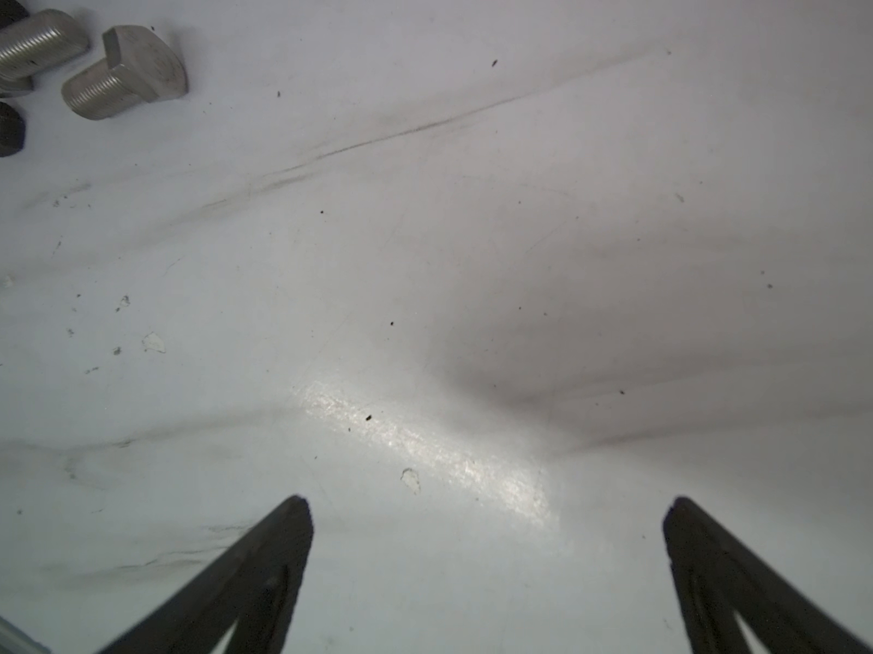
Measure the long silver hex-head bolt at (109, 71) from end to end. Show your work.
True size ≈ 5.0 cm
Opposite edges: (63, 85), (174, 53)
Apparent size = sqrt((174 - 63)^2 + (85 - 53)^2) = 116 px
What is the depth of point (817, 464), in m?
0.12
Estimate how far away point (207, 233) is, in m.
0.16
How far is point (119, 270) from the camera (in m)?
0.17
